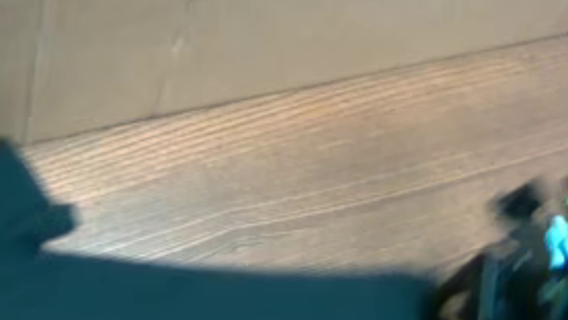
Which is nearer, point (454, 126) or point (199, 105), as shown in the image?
point (199, 105)

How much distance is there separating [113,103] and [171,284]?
194 millimetres

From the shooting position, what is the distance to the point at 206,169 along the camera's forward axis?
28.32 inches

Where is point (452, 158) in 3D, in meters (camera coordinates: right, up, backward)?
(0.198, -0.001, -0.856)

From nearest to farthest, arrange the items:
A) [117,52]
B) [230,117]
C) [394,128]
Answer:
[117,52] → [230,117] → [394,128]

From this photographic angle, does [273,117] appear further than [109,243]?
Yes

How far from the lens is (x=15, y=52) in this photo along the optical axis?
1.759 ft

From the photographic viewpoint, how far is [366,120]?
0.847 metres

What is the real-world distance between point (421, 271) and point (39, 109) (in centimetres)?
43.1

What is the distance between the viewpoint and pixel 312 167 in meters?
0.773

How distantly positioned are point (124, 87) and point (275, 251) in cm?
22.6

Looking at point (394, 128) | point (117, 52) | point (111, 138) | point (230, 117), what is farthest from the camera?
point (394, 128)

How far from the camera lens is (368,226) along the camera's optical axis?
2.460 ft

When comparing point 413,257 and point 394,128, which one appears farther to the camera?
point 394,128

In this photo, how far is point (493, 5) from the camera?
890 millimetres

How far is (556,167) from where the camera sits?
911 millimetres

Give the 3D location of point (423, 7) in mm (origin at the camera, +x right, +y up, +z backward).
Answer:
(152, 170, -810)

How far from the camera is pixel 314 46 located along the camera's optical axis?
2.513ft

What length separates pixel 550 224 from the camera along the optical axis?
1.915 feet

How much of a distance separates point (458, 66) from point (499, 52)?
0.088 metres

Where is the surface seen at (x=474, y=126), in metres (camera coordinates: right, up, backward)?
(0.236, 0.040, -0.905)

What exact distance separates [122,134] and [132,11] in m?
0.176

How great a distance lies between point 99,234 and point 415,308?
331mm
